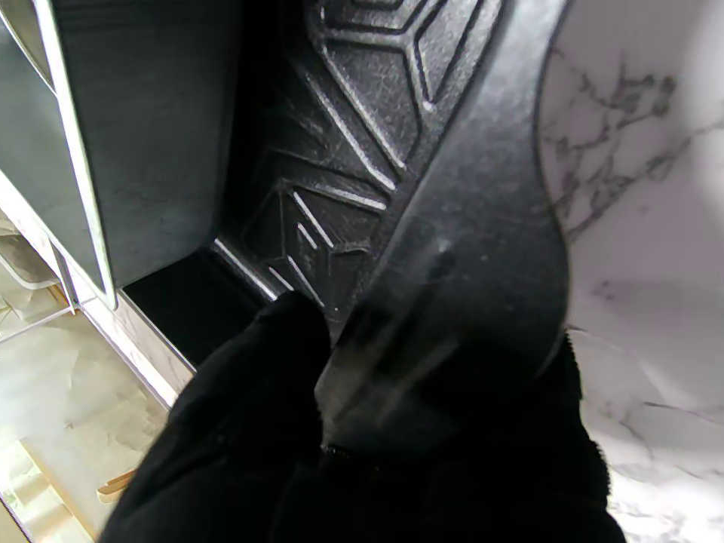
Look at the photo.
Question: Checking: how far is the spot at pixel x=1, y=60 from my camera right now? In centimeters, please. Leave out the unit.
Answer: 26.6

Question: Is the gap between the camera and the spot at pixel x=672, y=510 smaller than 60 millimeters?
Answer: nope

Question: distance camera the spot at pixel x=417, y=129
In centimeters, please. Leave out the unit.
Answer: 13.2

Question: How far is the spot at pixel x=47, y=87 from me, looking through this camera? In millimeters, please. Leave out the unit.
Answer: 267

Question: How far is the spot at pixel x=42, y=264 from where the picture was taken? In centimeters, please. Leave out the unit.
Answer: 84.5

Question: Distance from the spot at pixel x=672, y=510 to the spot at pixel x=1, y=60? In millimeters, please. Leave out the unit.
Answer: 421

